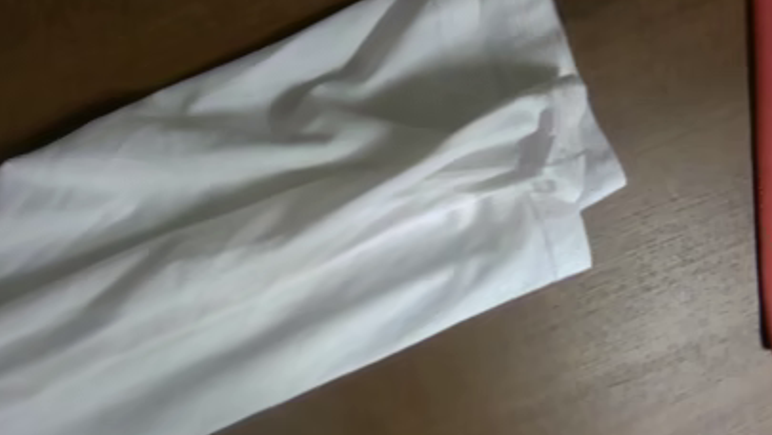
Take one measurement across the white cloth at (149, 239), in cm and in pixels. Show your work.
Real span ≈ 15.9 cm
Edges: (97, 121), (229, 422)
Span in pixels = sqrt((229 - 97)^2 + (422 - 121)^2) = 329 px
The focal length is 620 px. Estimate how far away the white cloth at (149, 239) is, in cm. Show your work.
Depth = focal length * real span / span in pixels = 620 * 15.9 / 329 = 30.0 cm
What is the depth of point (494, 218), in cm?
31.0
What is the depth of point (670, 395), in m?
0.353
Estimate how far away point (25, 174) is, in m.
0.277
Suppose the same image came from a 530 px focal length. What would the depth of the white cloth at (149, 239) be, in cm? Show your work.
Depth = focal length * real span / span in pixels = 530 * 15.9 / 329 = 25.6 cm
